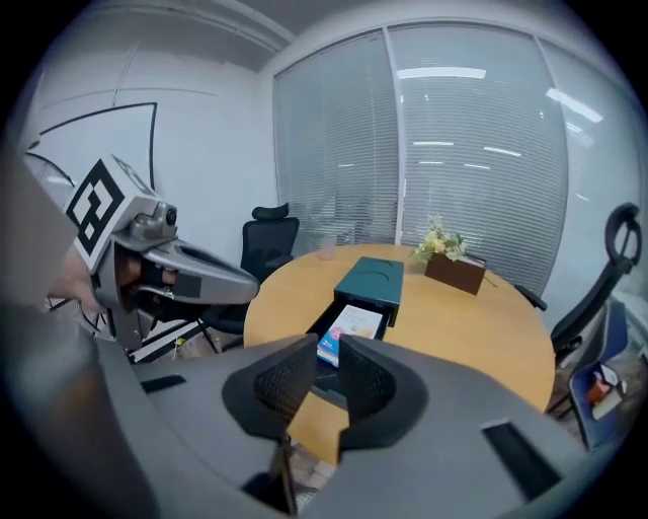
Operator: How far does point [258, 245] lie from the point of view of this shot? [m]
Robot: 1.179m.
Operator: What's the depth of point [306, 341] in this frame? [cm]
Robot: 9.3cm.
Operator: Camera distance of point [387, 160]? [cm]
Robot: 80.6cm.
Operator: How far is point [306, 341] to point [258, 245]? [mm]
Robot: 1224mm.
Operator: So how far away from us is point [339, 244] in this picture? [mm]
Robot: 1184mm.
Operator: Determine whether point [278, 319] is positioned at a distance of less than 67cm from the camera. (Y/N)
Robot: Y.
